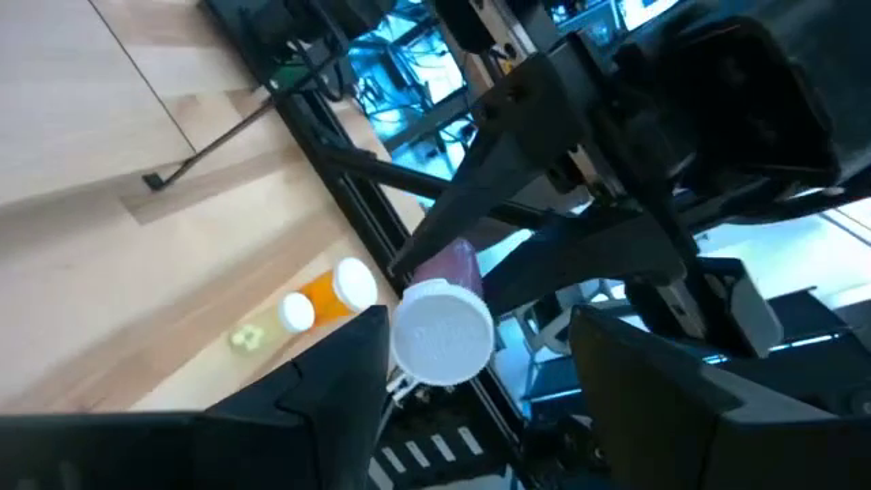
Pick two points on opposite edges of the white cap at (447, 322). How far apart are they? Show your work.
Physical size ≈ 2.6 cm
Edge pixels: (419, 380), (465, 288)
Apparent size = √((465 − 419)² + (380 − 288)²) = 103 px
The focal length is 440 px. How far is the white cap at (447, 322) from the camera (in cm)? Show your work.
Distance from the camera = focal length × physical size ÷ apparent size = 440 × 2.6 ÷ 103 = 11.1 cm
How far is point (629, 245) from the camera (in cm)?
14.5
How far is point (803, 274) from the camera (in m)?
2.762
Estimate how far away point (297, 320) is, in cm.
29.0
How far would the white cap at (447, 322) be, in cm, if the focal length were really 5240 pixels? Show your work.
Distance from the camera = focal length × physical size ÷ apparent size = 5240 × 2.6 ÷ 103 = 132.3 cm
